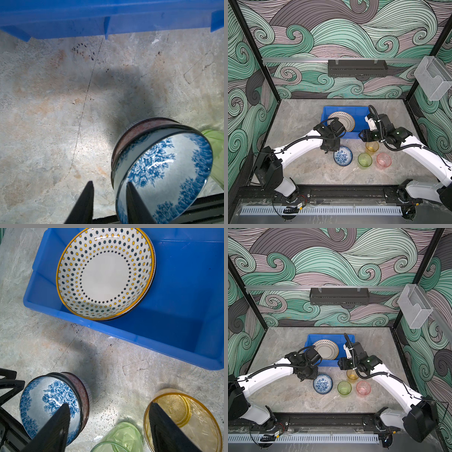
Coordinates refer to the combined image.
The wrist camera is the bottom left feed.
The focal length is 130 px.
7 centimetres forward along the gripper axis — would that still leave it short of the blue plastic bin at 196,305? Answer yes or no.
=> yes
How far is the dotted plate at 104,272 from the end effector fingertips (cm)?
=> about 26 centimetres
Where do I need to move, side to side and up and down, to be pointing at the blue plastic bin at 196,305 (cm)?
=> right 17 centimetres and up 3 centimetres
